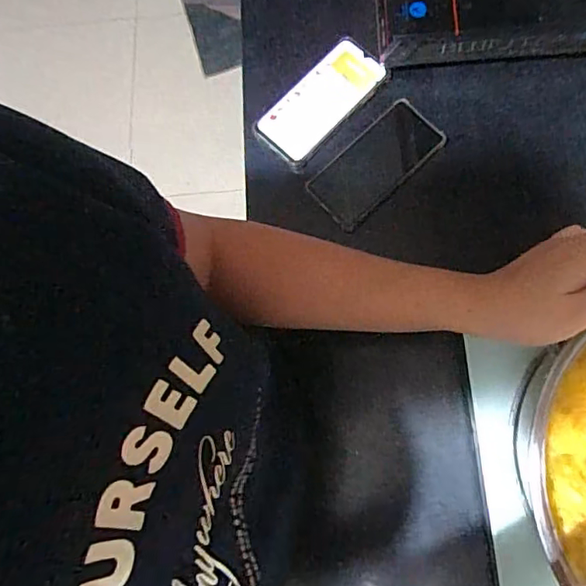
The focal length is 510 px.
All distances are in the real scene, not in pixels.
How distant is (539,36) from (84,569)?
58.9 centimetres

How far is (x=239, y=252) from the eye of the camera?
0.394 metres

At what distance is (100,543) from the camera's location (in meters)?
0.230

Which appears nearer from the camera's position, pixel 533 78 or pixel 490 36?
pixel 490 36

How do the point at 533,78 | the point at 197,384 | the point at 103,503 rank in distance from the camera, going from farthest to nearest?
the point at 533,78 → the point at 197,384 → the point at 103,503

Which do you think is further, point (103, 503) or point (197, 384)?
point (197, 384)

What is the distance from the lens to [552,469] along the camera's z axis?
359 mm

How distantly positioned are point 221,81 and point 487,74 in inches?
46.08

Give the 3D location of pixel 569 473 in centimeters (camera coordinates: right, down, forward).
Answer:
(19.7, 12.6, 35.4)

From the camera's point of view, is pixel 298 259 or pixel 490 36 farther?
pixel 490 36

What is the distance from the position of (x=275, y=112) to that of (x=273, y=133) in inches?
1.05

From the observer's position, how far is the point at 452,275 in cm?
36.9

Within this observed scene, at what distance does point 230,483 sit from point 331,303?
0.472ft

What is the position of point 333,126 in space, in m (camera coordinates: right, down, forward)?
(0.051, -0.200, 0.589)

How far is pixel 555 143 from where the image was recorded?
54.3cm

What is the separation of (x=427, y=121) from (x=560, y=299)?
32.5 centimetres

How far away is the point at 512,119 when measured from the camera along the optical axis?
558 millimetres

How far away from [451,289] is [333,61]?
375mm

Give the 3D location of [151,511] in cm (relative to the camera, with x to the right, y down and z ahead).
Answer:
(-5.8, 9.2, 24.7)

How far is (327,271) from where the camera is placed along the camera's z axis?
39.0 cm

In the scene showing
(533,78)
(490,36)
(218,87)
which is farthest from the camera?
(218,87)

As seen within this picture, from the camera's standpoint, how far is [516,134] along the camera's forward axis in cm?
55.4

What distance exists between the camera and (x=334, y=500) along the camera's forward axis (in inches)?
23.22
